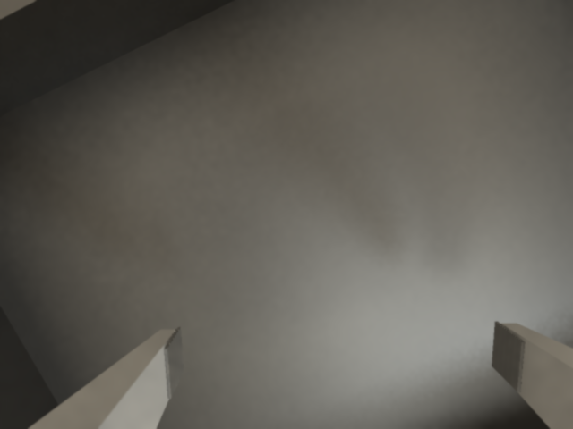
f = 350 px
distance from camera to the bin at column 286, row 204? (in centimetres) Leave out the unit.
15.1
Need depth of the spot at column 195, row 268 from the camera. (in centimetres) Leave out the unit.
15.7
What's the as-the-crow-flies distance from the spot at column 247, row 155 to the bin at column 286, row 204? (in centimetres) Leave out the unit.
2.6
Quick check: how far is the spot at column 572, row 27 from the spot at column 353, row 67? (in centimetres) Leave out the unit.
8.6
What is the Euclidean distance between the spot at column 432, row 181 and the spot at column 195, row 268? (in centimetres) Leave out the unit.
10.9
